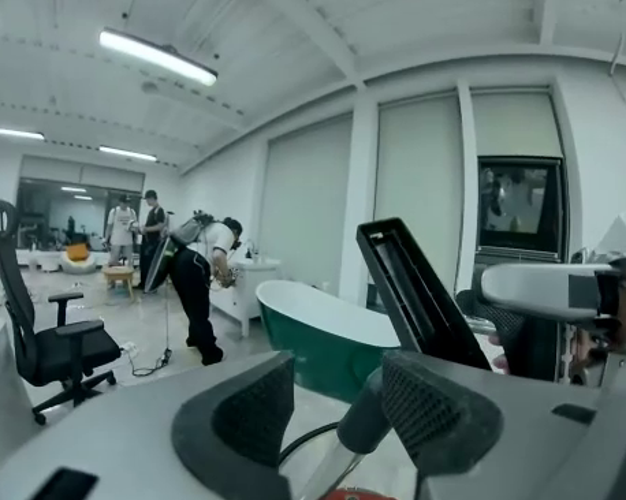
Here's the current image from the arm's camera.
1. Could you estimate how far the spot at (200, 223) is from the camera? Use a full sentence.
The camera is separated from the spot at (200, 223) by 155 centimeters.
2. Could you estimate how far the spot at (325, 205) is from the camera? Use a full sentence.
The camera is separated from the spot at (325, 205) by 220 centimeters.
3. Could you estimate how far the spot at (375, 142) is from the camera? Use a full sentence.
The camera is separated from the spot at (375, 142) by 181 centimeters.
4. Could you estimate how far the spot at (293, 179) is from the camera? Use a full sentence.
The camera is separated from the spot at (293, 179) by 254 centimeters.
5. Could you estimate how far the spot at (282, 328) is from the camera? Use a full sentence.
The camera is separated from the spot at (282, 328) by 133 centimeters.
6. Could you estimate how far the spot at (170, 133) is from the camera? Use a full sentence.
The camera is separated from the spot at (170, 133) by 319 centimeters.
